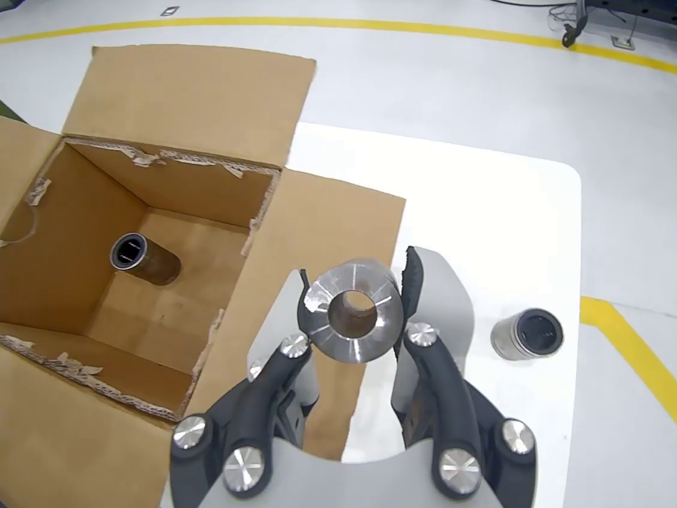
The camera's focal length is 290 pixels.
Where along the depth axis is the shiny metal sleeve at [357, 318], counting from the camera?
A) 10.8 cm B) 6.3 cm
A
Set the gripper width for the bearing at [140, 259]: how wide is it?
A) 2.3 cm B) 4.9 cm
B
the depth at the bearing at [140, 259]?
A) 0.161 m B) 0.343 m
B
